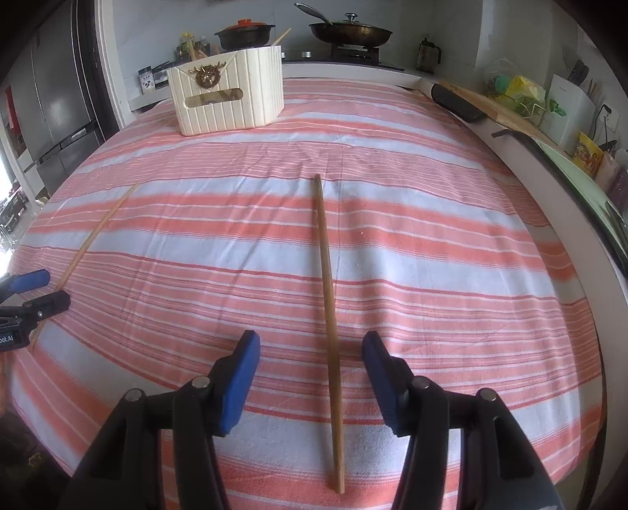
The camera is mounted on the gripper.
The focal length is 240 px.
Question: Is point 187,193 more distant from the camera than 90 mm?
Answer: Yep

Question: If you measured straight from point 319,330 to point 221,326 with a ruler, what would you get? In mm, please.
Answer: Close to 56 mm.

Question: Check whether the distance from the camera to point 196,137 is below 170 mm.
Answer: Nope

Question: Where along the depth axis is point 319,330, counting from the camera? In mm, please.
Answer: 130 mm.

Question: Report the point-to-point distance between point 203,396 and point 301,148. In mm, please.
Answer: That's roughly 264 mm.

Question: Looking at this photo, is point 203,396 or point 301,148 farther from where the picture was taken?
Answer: Point 301,148 is deeper.

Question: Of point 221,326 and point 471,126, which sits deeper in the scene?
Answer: Point 471,126 is deeper.

